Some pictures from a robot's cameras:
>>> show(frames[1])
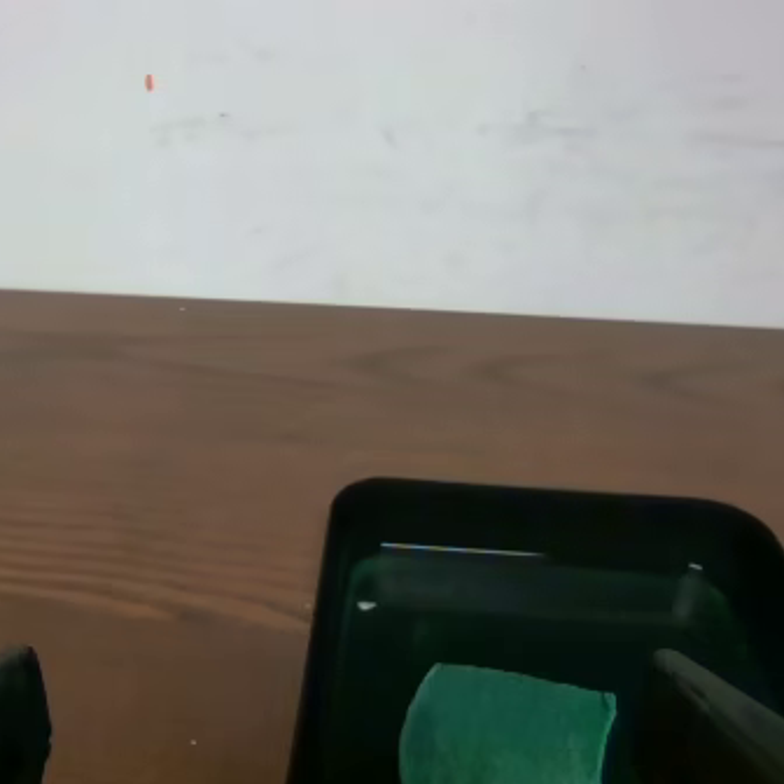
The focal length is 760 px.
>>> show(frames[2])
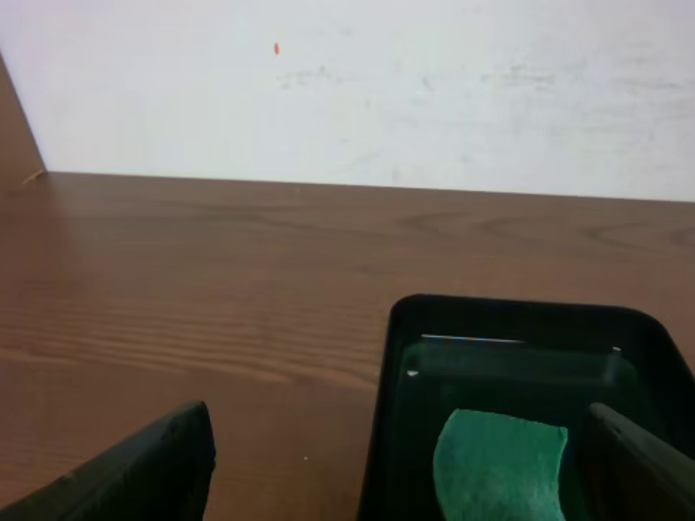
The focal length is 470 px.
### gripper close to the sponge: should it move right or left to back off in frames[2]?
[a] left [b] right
[a]

